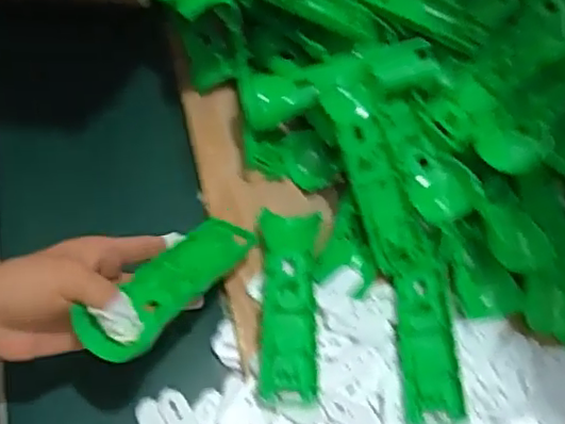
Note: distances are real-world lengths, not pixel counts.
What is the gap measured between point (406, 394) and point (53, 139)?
1.310ft

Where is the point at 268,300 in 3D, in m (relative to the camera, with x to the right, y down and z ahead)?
(-0.011, 0.069, 0.499)

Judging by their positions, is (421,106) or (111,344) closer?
(111,344)

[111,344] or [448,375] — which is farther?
[448,375]

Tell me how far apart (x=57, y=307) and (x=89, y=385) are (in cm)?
12.8

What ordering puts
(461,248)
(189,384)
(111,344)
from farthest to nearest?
1. (461,248)
2. (189,384)
3. (111,344)

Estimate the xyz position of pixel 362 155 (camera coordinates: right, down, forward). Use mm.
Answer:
(65, -46, 528)

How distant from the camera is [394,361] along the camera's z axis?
0.491 m

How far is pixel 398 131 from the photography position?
559 millimetres

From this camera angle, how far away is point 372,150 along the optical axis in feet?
1.720

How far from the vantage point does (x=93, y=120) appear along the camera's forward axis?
0.615 m

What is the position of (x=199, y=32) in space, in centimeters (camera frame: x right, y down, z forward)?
(-7.9, -17.1, 61.1)

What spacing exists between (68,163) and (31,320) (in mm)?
301

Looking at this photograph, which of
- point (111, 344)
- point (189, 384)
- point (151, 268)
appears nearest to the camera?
point (111, 344)

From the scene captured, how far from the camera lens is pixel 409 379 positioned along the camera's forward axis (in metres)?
0.481

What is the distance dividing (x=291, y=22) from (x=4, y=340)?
1.180ft

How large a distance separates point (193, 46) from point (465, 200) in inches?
11.49

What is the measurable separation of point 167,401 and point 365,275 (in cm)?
18.3

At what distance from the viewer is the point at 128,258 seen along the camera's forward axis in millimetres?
433

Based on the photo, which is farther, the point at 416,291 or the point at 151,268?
the point at 416,291

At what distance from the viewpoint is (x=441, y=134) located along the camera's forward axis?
52.3cm

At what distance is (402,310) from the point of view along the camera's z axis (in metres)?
0.510

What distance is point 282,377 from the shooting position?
0.468 meters
